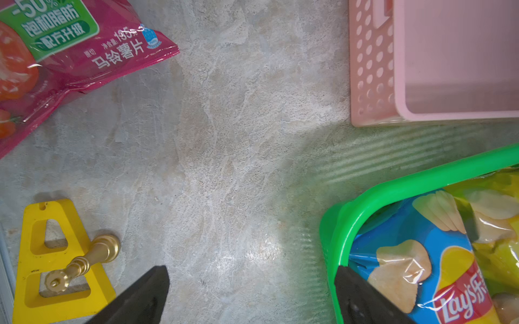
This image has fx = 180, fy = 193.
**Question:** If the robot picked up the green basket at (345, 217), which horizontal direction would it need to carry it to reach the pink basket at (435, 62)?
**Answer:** right

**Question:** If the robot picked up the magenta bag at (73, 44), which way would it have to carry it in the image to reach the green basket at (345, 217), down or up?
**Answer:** down

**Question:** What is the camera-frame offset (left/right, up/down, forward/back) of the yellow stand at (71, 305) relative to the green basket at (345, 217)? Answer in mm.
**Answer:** 274 mm left, then 103 mm down, then 51 mm forward

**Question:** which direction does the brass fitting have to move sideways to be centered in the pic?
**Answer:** right

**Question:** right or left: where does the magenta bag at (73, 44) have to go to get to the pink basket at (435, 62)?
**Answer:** right

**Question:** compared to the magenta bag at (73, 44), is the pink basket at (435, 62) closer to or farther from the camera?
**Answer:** farther

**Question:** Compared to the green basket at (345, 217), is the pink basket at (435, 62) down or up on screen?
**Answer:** up

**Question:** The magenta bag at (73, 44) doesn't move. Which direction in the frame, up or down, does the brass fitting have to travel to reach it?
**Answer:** up

